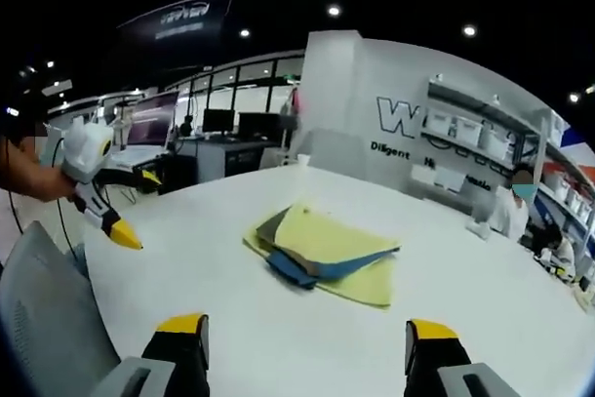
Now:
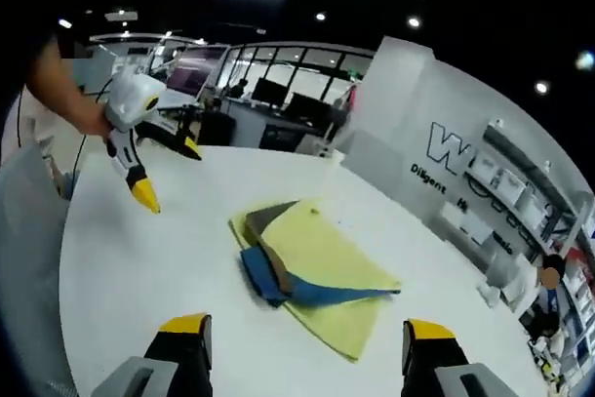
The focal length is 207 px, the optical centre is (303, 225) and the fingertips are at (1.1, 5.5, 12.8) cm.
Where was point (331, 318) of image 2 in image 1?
[355, 283]
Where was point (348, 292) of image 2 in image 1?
[361, 260]
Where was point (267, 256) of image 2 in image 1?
[288, 254]
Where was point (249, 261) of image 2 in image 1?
[277, 264]
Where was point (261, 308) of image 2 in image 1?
[299, 293]
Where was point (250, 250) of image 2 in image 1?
[271, 255]
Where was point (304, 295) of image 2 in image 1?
[328, 273]
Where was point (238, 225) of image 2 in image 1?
[253, 240]
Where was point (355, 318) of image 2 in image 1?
[374, 277]
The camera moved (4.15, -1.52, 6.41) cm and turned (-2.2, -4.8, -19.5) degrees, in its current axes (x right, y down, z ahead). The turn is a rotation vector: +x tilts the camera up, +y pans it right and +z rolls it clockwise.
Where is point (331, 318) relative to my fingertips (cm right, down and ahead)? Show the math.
Same point in image 1: (355, 283)
Lens distortion: too large to triangulate
Estimated depth ~ 26.7 cm
Right of the camera ~ 3.9 cm
Down from the camera ~ 13.0 cm
Offset = (right, down, depth) - fingertips = (3.9, 13.0, 26.7) - (1.1, 5.5, 12.8) = (2.8, 7.5, 13.9) cm
Between the fingers? no
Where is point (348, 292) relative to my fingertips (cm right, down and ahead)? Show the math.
Same point in image 1: (361, 260)
Lens distortion: too large to triangulate
Estimated depth ~ 30.3 cm
Right of the camera ~ 7.0 cm
Down from the camera ~ 10.3 cm
Offset = (right, down, depth) - fingertips = (7.0, 10.3, 30.3) - (1.1, 5.5, 12.8) = (5.9, 4.8, 17.5) cm
Between the fingers? no
